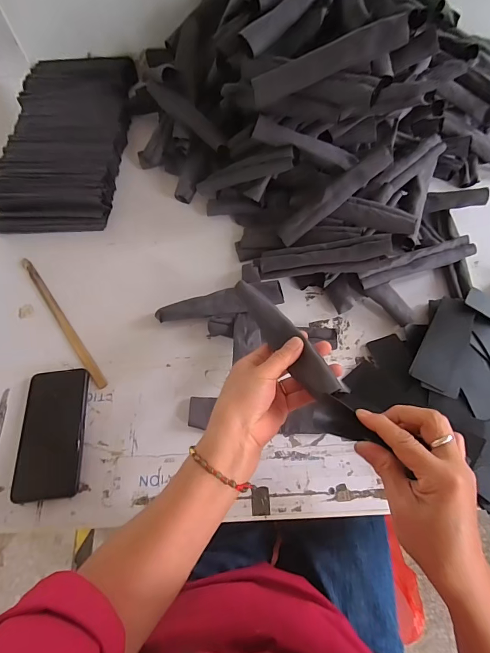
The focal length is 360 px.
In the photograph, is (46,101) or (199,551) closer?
(199,551)

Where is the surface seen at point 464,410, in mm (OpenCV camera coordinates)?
(273, 104, 439)

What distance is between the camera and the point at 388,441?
298 mm

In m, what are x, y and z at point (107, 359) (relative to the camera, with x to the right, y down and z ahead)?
(-0.197, 0.049, 0.520)

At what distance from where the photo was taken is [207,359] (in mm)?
515

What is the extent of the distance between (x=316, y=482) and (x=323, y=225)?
14.32 inches

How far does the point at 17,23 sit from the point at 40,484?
0.843 m

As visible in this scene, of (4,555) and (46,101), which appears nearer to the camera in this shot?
(46,101)

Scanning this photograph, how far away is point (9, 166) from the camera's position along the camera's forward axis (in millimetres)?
627

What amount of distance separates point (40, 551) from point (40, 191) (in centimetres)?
106.7

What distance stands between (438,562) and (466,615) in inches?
1.61

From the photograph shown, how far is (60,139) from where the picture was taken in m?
0.661

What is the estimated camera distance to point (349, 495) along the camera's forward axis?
0.432 metres

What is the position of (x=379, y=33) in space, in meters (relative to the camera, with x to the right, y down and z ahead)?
(0.153, -0.332, 0.416)

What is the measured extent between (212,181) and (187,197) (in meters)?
0.059

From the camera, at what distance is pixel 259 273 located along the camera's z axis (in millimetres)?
554

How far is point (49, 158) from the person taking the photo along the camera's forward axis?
0.637 metres

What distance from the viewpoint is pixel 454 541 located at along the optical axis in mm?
256

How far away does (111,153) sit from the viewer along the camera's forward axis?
0.655m

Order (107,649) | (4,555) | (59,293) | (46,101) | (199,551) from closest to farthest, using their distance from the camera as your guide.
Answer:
(107,649) < (199,551) < (59,293) < (46,101) < (4,555)

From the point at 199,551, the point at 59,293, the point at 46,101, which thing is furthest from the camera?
the point at 46,101

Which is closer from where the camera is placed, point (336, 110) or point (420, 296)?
point (336, 110)

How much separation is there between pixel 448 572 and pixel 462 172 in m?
0.625
